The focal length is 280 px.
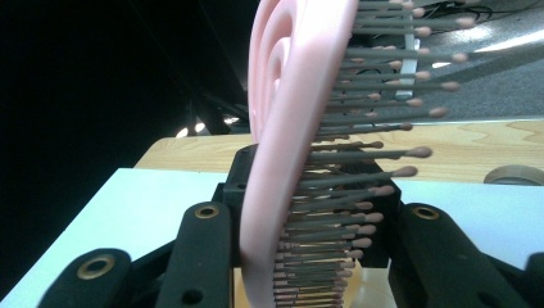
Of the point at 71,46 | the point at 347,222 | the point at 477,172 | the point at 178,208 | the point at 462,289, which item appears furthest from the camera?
the point at 71,46

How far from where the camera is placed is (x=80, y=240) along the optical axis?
1.274ft

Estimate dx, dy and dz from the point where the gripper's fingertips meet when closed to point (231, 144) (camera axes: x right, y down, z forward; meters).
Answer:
(-0.073, -0.021, 0.335)

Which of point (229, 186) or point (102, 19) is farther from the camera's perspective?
point (102, 19)

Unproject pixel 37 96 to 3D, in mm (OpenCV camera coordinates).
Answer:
(-769, -186, 911)

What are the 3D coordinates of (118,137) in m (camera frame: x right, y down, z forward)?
(-0.637, -0.065, 1.158)

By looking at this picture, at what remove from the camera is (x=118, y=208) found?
409 millimetres

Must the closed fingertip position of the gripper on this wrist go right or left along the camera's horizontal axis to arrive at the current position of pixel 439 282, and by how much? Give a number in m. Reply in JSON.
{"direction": "right", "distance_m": 0.022}

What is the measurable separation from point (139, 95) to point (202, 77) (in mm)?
316

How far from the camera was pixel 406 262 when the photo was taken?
64 millimetres

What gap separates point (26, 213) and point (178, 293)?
1.17 m

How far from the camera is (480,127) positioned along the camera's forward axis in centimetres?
29.2

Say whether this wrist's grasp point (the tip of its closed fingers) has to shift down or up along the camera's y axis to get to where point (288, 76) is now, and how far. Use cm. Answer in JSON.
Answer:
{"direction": "up", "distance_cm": 2.1}

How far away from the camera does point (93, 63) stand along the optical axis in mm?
1049

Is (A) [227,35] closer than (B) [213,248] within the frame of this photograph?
No

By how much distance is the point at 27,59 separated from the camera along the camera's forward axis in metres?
0.88

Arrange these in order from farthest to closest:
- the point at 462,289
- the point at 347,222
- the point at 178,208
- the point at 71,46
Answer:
1. the point at 71,46
2. the point at 178,208
3. the point at 347,222
4. the point at 462,289

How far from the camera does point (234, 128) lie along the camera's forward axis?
62.93 inches

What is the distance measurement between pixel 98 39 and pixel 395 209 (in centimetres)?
128.8

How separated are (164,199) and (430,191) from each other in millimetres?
318

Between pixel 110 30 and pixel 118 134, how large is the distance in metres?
0.41

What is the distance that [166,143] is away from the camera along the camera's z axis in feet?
1.75

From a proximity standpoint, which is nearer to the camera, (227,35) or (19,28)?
(19,28)

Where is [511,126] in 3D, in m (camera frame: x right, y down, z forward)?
(0.242, -0.027, 0.279)

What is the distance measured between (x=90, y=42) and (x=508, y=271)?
1297 mm

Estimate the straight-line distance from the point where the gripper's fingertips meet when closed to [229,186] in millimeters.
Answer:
38

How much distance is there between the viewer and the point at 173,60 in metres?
1.24
